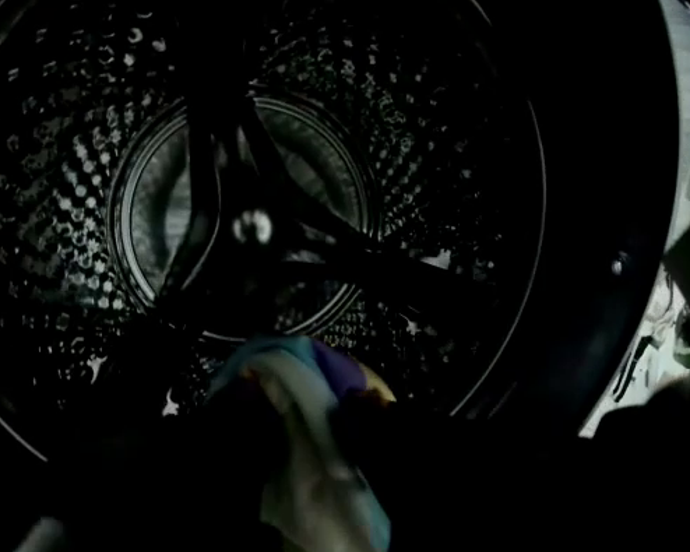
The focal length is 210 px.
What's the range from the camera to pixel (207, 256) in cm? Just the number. 33.2
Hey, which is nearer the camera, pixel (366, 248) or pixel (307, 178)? pixel (307, 178)
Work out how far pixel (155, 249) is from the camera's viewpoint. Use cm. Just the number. 29.2
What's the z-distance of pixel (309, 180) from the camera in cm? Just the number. 38.7
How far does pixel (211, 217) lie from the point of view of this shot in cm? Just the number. 30.6
